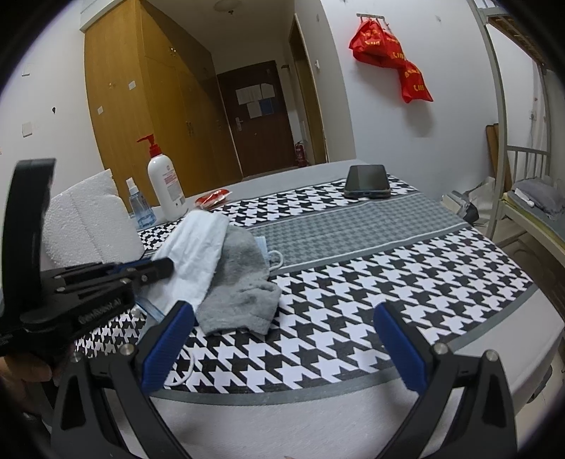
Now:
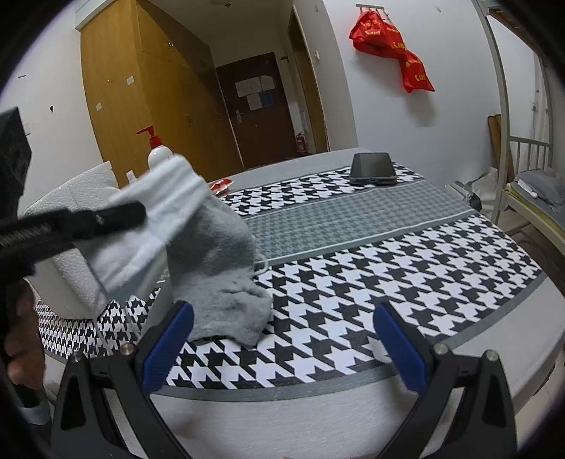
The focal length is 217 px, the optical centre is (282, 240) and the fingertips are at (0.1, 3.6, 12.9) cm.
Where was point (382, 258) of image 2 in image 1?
[372, 271]
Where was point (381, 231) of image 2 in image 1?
[372, 244]
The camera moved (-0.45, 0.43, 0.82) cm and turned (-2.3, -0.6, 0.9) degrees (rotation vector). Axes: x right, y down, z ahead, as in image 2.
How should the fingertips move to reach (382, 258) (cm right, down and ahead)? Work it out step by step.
Match in image 1: (372, 271)
Lens distortion: small
Corrected for the turn = (372, 271) rotated by (2.3, 0.6, -0.9) degrees = (375, 261)
Disparity in x = 375 - 382 = -7 px, too small to triangulate
Estimated depth: about 17.8 cm
Right of the camera: about 8.9 cm
Down from the camera: about 1.6 cm
From the fingertips = (right, down, depth) - fingertips = (8.9, 1.6, 17.8) - (0.1, 3.6, 12.9) = (8.8, -2.0, 4.9) cm
Would the fingertips close on that exact spot? no
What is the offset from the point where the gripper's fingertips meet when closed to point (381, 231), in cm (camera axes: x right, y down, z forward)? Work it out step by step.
Match in image 1: (372, 244)
Lens distortion: small
Corrected for the turn = (372, 244) rotated by (2.3, 0.6, -0.9) degrees = (375, 234)
Disparity in x = 375 - 381 = -6 px, too small to triangulate
Estimated depth: about 21.0 cm
Right of the camera: about 10.3 cm
Down from the camera: about -1.0 cm
From the fingertips = (right, down, depth) - fingertips = (10.3, -1.0, 21.0) - (0.1, 3.6, 12.9) = (10.2, -4.6, 8.1) cm
Would the fingertips close on that exact spot? no
